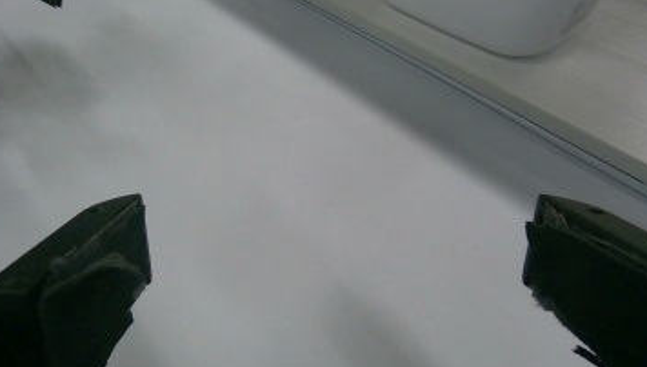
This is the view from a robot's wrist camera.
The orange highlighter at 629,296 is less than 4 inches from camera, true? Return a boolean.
This image doesn't seem to have an orange highlighter in it.
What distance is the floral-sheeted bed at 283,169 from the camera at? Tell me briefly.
I can't find the floral-sheeted bed in this picture.
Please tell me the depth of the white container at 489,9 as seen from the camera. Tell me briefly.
The white container at 489,9 is at a depth of 8.1 inches.
